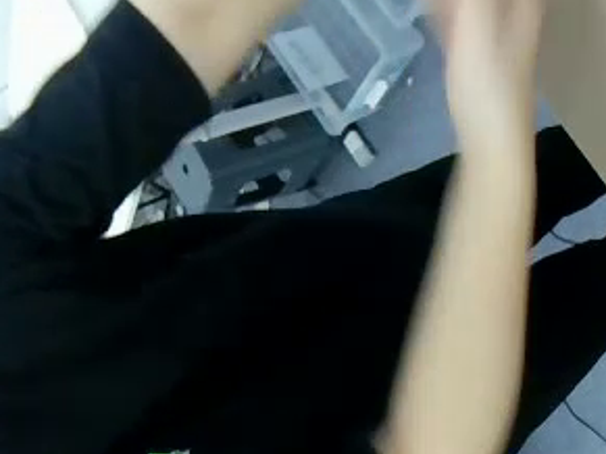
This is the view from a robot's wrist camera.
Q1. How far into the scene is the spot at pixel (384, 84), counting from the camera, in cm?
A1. Estimated at 190.1 cm.

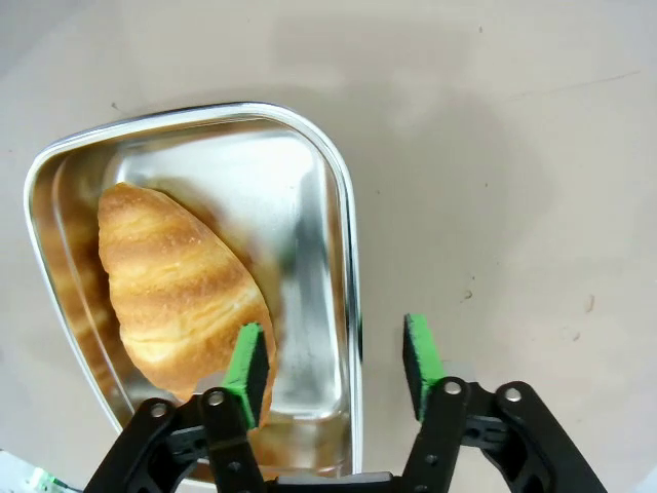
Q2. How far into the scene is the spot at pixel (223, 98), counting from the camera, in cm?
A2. Estimated at 14.4 cm.

